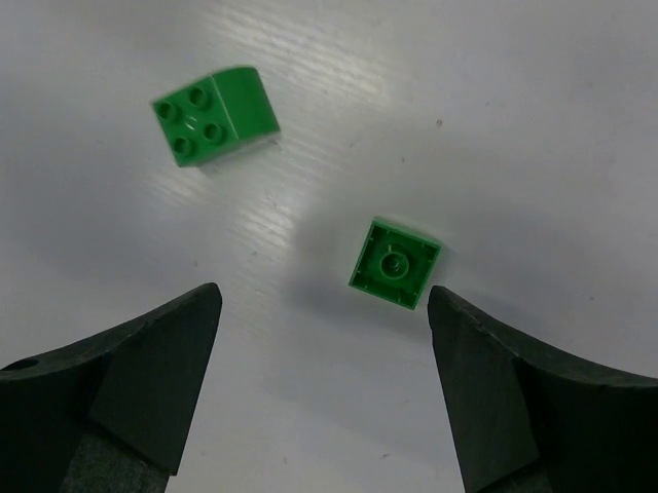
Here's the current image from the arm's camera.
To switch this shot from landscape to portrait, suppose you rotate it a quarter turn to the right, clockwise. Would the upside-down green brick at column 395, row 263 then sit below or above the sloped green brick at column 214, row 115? Below.
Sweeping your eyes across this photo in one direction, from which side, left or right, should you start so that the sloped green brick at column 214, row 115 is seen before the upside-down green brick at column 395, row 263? Left.
